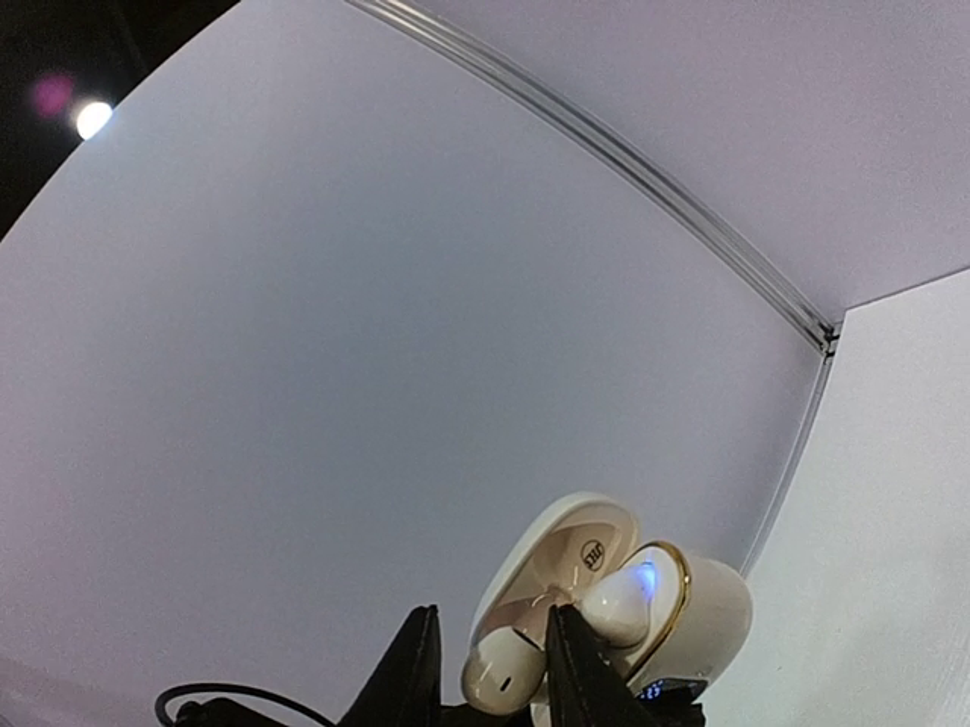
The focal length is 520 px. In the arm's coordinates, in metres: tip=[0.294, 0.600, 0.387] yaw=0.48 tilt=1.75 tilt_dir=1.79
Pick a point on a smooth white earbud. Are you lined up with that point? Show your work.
Smooth white earbud: pixel (503, 673)
Going straight down, the gripper lands at: (498, 630)
Gap right in the picture ≈ -0.006 m
Gap up in the picture ≈ -0.003 m
Picture right, in the arm's axes = (cos(yaw), sin(yaw)) = (cos(0.48), sin(0.48)) = (0.887, 0.462)
Picture up, in the arm's axes = (-sin(yaw), cos(yaw)) = (-0.462, 0.887)
Move = gap right · picture right + gap up · picture up = -0.006 · (0.887, 0.462) + (-0.003) · (-0.462, 0.887) = (-0.004, -0.005) m
New position = tip + move = (0.294, 0.600) + (-0.004, -0.005) = (0.290, 0.595) m
Length of the move = √((-0.004)² + (-0.005)²) = 0.006 m
Lined up (within 0.02 m)? 0.006 < 0.02, so yes
